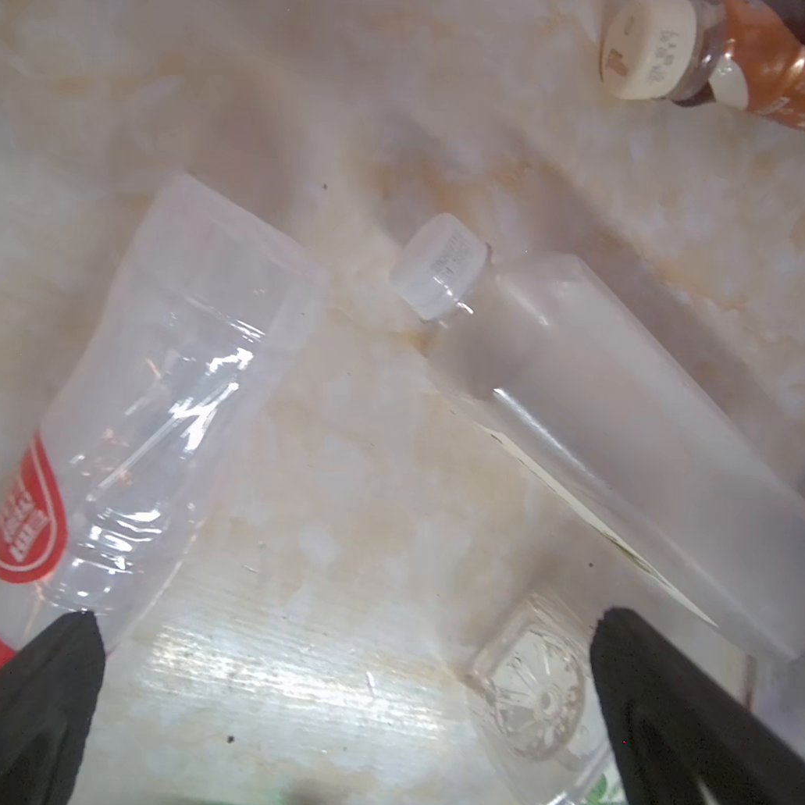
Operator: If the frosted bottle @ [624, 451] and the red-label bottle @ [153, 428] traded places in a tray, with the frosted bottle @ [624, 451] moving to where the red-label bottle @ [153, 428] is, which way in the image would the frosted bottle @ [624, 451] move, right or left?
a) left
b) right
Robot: a) left
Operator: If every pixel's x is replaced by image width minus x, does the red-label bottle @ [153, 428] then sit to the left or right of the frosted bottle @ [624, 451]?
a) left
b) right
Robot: b) right
